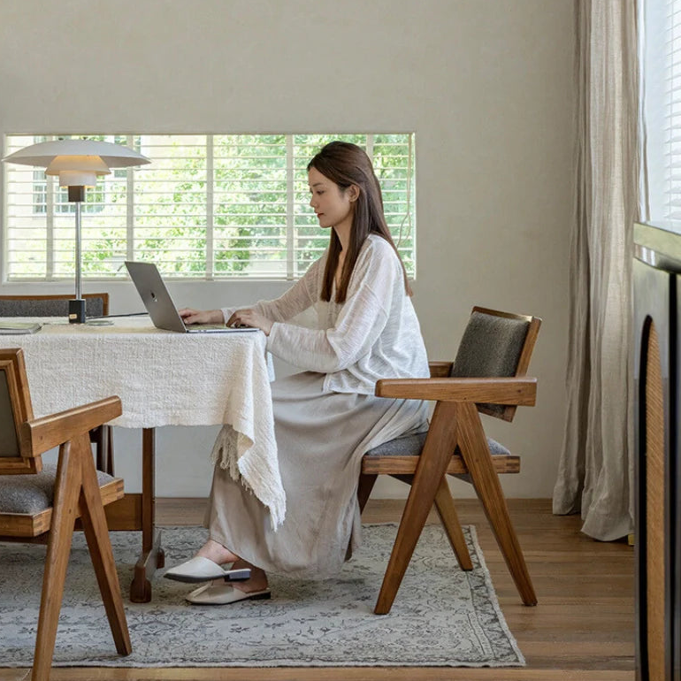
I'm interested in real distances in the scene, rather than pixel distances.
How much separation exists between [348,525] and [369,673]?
54cm

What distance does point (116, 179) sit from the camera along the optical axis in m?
4.48

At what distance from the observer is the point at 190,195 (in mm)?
4464

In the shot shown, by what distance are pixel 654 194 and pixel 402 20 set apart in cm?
136

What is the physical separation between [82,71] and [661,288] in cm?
360

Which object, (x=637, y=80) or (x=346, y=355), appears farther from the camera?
(x=637, y=80)

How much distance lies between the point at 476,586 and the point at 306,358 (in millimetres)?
845

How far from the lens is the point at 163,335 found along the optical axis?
2676 mm

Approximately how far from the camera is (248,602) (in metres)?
2.88

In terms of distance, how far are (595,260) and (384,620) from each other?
1.72m

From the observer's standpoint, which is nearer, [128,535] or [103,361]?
[103,361]

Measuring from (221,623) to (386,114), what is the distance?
2.38 metres

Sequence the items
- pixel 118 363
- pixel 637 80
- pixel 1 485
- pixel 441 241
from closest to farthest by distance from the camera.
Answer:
pixel 1 485 < pixel 118 363 < pixel 637 80 < pixel 441 241

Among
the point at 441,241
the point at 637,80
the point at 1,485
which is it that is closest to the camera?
the point at 1,485

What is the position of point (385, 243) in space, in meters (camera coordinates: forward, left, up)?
(3.00, -0.13, 0.28)

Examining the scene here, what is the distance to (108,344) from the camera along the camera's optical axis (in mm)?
2647

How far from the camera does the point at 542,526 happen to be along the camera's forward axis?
3.87 meters

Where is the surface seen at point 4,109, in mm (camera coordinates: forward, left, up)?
(4387, 1428, 984)

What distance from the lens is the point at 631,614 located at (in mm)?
2770

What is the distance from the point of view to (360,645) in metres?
2.53

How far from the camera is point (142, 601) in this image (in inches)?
114

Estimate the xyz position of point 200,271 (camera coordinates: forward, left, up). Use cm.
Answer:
(446, 61, 30)

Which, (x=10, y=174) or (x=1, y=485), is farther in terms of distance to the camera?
(x=10, y=174)
